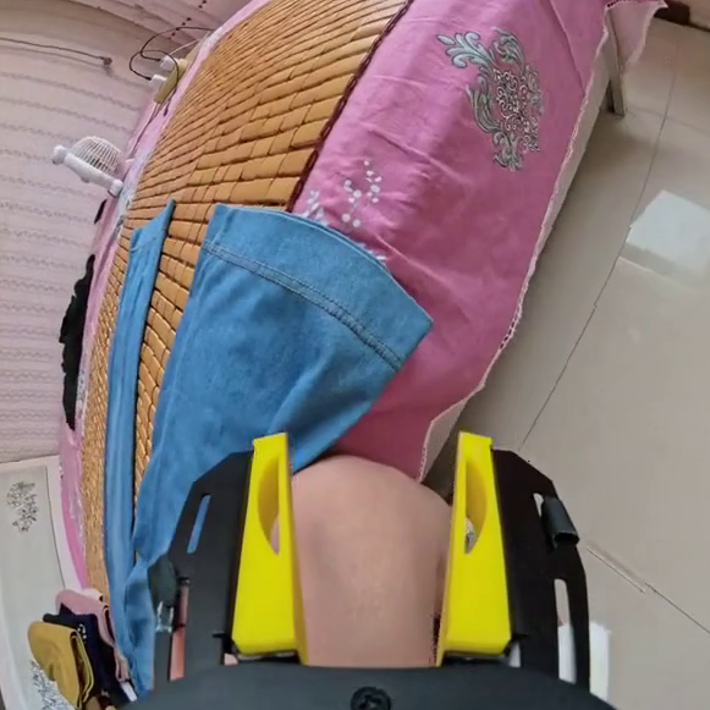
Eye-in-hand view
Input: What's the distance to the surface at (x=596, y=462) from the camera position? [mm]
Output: Depth: 480 millimeters.
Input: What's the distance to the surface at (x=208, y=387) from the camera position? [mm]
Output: Depth: 272 millimeters.
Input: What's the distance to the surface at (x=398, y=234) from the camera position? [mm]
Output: Depth: 232 millimeters.
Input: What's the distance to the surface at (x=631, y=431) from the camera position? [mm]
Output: Depth: 453 millimeters.
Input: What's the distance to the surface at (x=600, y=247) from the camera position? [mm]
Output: Depth: 539 millimeters.
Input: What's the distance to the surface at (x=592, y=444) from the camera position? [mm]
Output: Depth: 493 millimeters.
